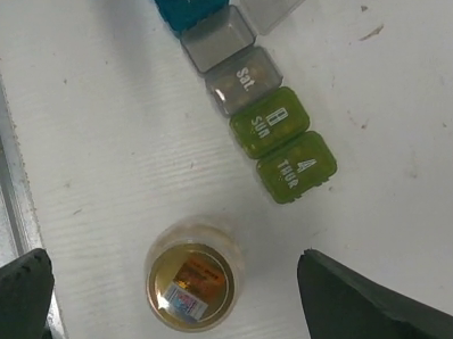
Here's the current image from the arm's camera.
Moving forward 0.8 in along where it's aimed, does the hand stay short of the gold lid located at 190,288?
nope
